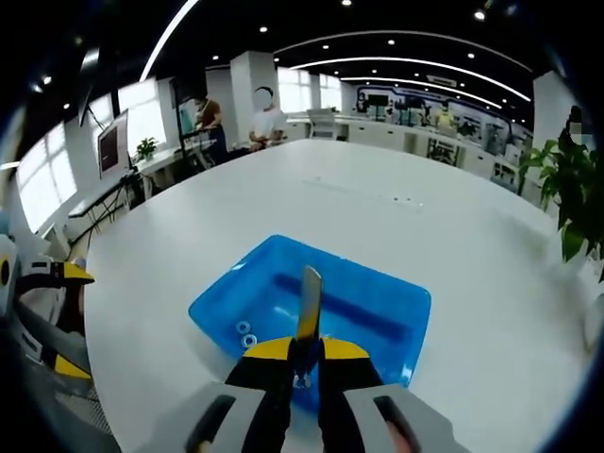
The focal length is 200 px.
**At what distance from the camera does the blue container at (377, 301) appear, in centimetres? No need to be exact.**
17 cm

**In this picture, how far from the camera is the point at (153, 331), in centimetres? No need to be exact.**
17 cm

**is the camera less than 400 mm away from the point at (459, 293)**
yes

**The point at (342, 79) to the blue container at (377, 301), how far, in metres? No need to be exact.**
7.02 m

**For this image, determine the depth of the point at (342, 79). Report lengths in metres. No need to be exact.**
4.81 m

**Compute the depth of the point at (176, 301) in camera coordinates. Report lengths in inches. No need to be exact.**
8 in

